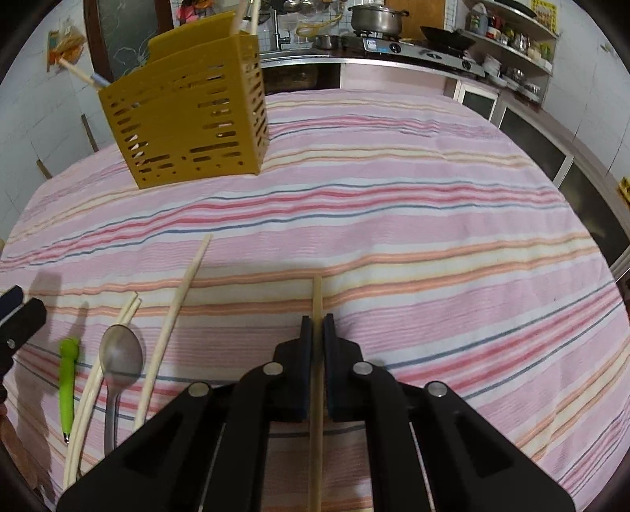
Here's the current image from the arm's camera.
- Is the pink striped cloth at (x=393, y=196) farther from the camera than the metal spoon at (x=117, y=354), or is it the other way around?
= pink striped cloth
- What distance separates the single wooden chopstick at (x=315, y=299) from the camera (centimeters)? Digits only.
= 13.3
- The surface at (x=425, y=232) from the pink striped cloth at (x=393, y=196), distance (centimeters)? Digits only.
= 4.1
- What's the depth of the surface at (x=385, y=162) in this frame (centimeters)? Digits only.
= 21.0
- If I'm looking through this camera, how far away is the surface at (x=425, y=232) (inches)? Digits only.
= 6.2
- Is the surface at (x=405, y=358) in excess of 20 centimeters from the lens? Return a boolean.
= false
